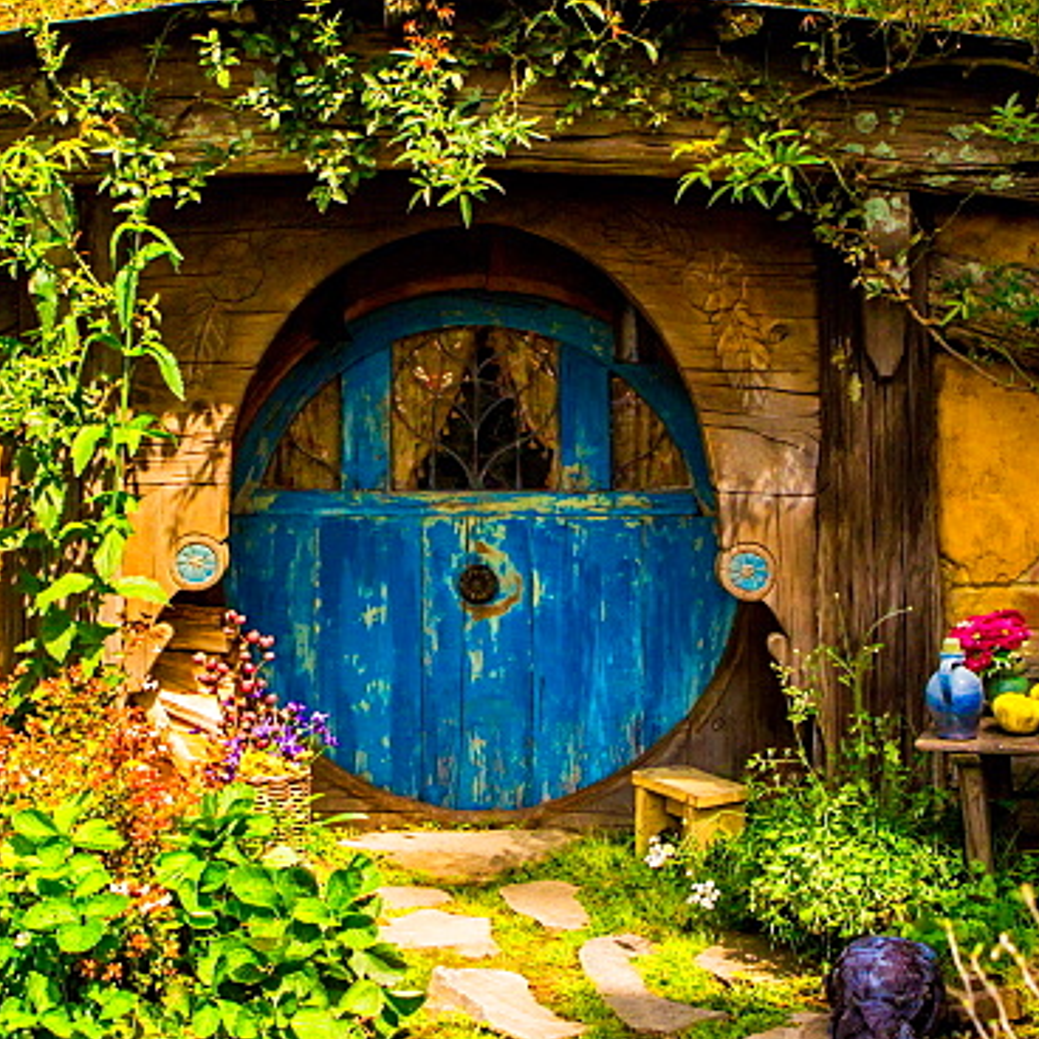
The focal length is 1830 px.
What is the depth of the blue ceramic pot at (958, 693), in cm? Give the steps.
Edges: (946, 649), (961, 740)
Real size ≈ 28.0 cm
Apparent size = √((961 - 946)² + (740 - 649)²) = 92 px
Depth = focal length × real size / apparent size = 1830 × 28.0 / 92 = 557.0 cm
